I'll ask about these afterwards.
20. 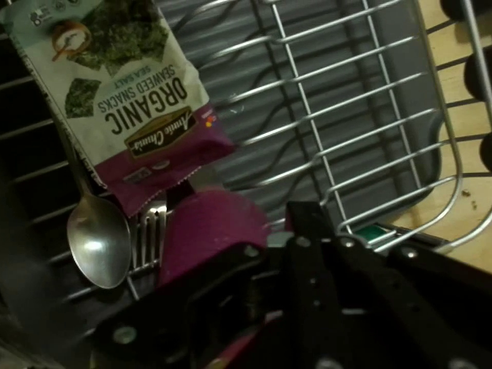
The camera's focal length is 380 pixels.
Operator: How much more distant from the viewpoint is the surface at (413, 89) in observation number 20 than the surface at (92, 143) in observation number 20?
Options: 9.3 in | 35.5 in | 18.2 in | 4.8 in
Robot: 4.8 in
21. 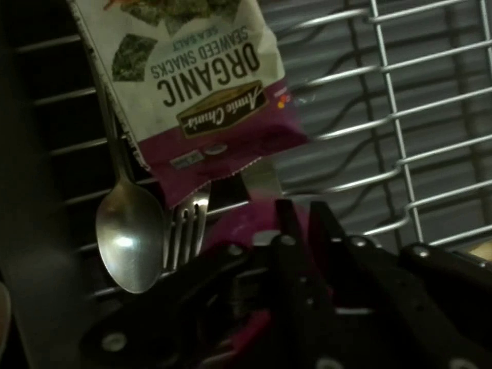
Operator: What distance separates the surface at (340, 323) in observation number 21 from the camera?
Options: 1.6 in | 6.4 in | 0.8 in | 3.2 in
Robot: 3.2 in
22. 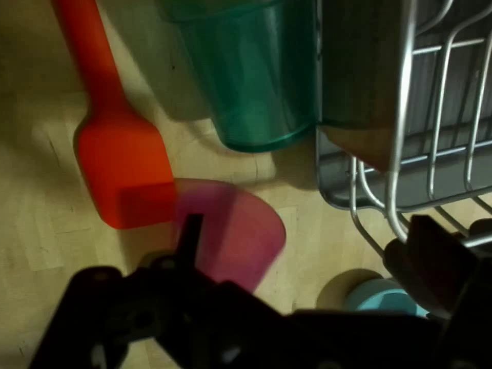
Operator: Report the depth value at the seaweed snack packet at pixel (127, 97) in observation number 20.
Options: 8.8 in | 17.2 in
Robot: 8.8 in
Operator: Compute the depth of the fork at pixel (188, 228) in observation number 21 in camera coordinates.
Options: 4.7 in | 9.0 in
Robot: 9.0 in
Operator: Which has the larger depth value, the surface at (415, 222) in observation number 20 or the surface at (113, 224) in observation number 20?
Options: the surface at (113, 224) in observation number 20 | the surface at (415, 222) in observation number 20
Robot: the surface at (415, 222) in observation number 20
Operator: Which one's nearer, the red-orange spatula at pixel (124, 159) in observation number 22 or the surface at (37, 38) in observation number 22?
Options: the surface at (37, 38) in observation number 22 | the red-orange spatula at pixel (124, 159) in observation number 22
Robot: the surface at (37, 38) in observation number 22
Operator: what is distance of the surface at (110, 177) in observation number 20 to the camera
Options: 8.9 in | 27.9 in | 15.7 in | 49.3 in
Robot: 8.9 in
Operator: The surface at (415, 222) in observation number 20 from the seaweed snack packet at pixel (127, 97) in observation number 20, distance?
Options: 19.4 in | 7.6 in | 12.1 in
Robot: 12.1 in
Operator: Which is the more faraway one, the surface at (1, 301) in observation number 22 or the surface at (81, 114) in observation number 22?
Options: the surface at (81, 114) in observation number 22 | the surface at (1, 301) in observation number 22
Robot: the surface at (1, 301) in observation number 22
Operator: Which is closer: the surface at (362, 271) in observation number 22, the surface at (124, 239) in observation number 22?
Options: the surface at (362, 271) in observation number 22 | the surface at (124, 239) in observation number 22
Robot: the surface at (124, 239) in observation number 22
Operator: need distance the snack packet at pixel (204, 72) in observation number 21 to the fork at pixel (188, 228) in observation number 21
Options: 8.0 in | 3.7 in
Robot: 3.7 in
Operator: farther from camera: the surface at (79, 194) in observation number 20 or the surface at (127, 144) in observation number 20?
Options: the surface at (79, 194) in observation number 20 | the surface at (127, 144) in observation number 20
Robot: the surface at (79, 194) in observation number 20
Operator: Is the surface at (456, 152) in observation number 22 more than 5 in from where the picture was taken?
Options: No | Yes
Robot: Yes
